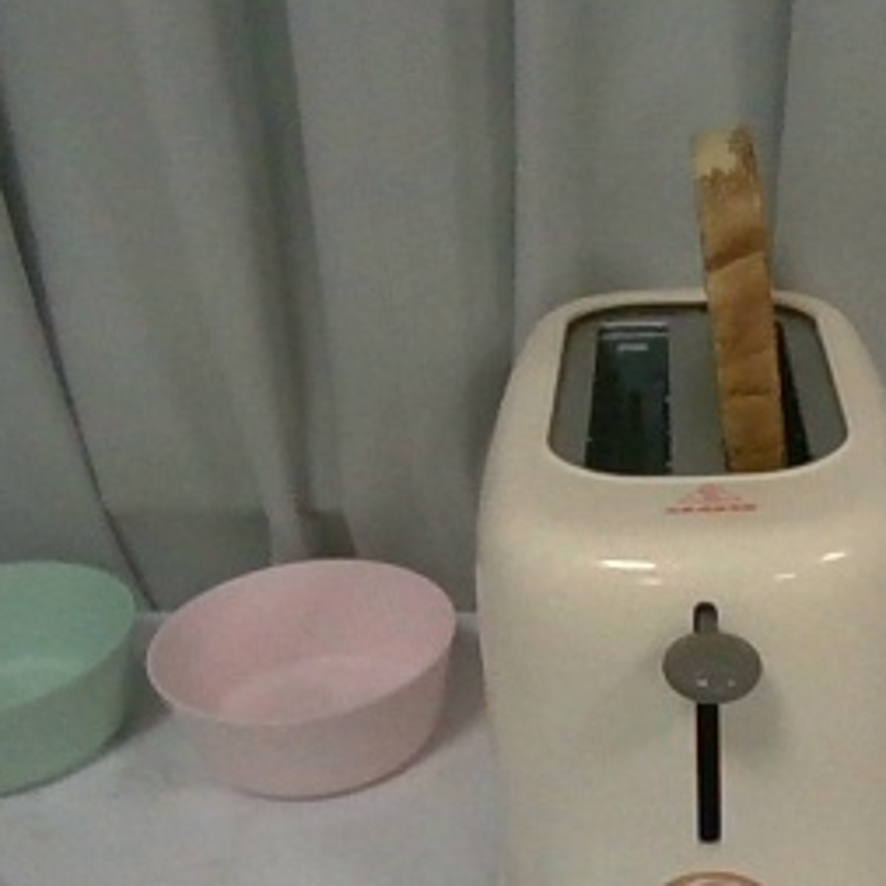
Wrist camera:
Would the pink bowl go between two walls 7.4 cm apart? No.
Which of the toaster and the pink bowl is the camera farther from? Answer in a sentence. It would be the pink bowl.
